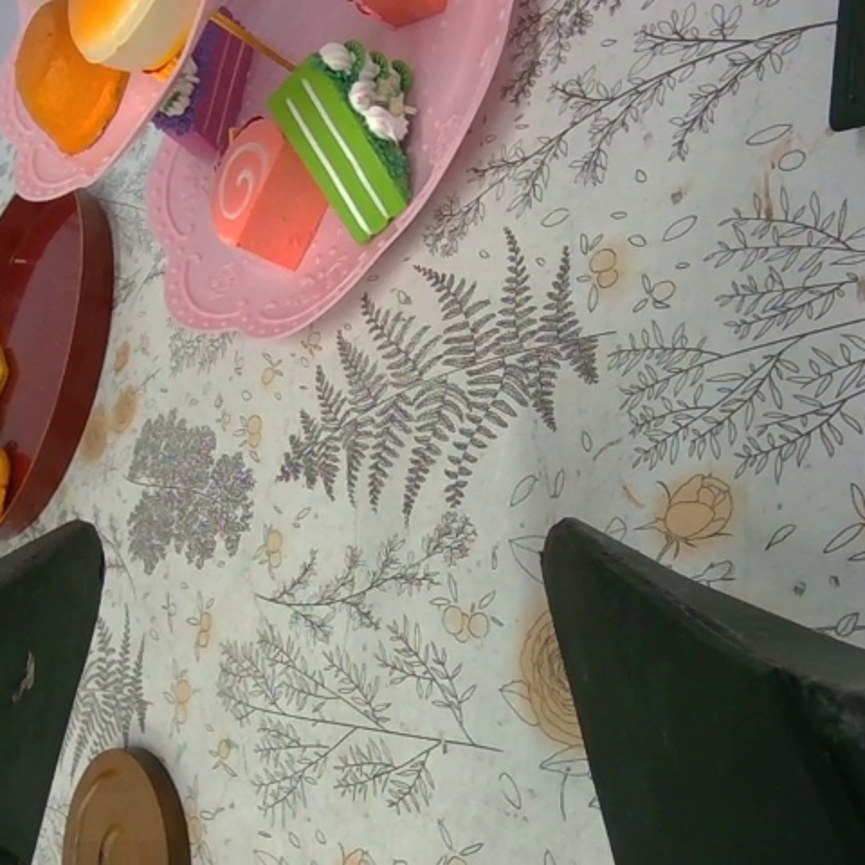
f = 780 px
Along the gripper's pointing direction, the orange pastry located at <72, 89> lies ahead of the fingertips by 22 centimeters.
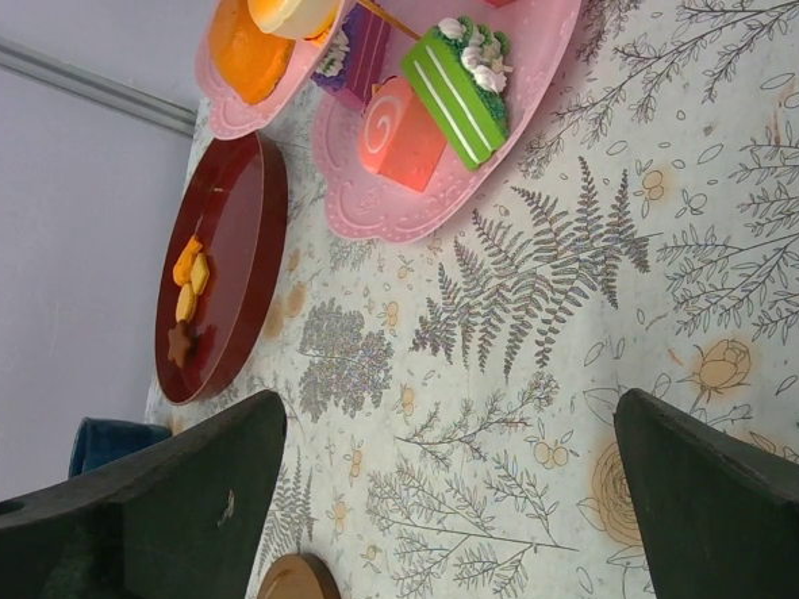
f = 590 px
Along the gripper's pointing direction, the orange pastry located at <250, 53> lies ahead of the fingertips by 22 centimeters.
